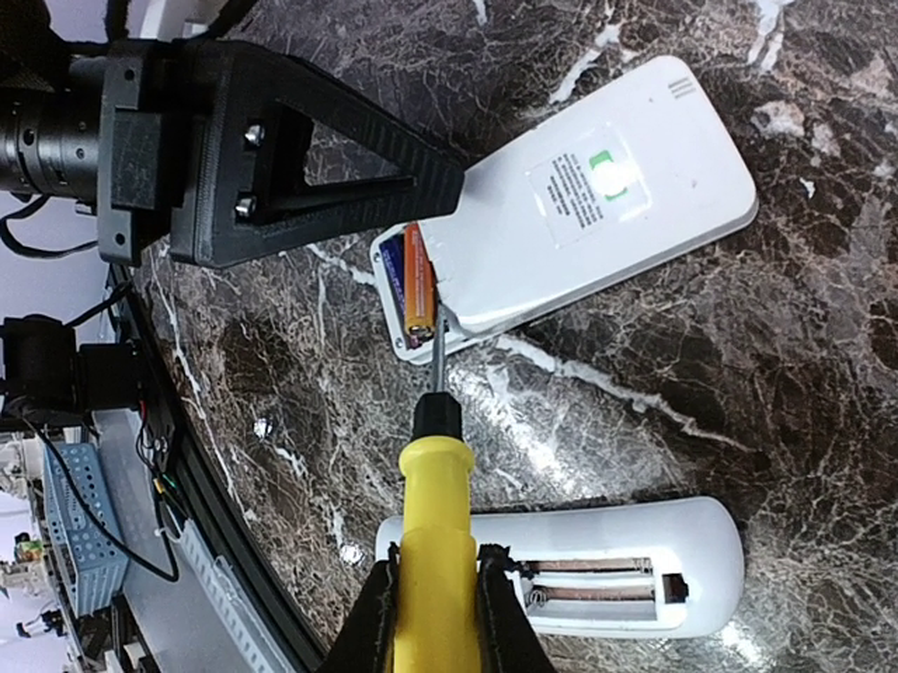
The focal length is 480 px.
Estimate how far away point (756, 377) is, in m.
0.116
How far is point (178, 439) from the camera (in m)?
0.350
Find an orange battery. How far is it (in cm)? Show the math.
Position in the image: (418, 272)
Endpoints: (420, 232), (420, 340)
Size in the image = 340 - 232 = 108 px
Physical size: about 3.9 cm
Depth = focal length * physical size / size in the image = 480 * 3.9 / 108 = 17.3 cm
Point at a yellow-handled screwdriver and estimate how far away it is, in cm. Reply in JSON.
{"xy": [435, 641], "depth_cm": 6.9}
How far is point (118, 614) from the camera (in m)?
0.558
